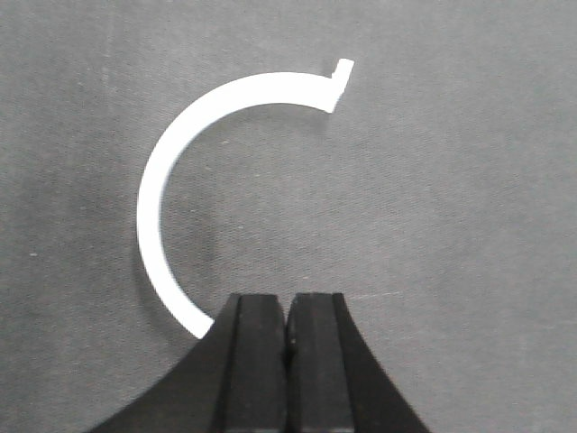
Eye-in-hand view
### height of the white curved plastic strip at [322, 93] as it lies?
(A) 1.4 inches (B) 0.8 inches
(B)

